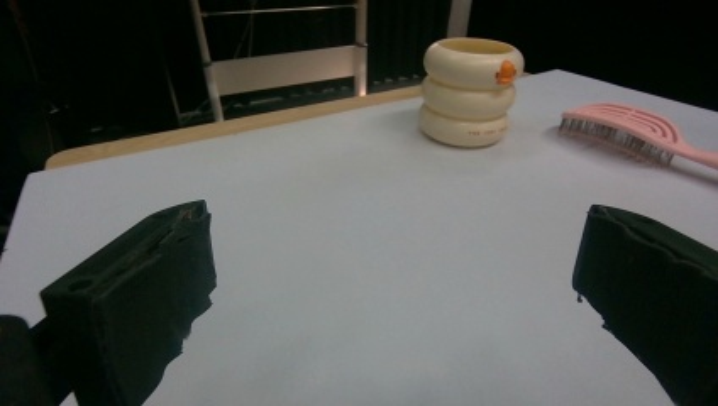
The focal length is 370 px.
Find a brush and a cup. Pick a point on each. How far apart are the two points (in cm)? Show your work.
Brush: pixel (627, 127), depth ≈ 37.7 cm
Cup: pixel (471, 65), depth ≈ 35.9 cm
Difference across the image ≈ 17.7 cm
Depth difference = 37.7 - 35.9 = 1.8 cm
Total distance = sqrt(difference across the image^2 + depth difference^2) = sqrt(17.7^2 + 1.8^2) = 17.8 cm
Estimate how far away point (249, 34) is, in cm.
182.0
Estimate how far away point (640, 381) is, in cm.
19.0
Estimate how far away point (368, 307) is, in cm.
22.8
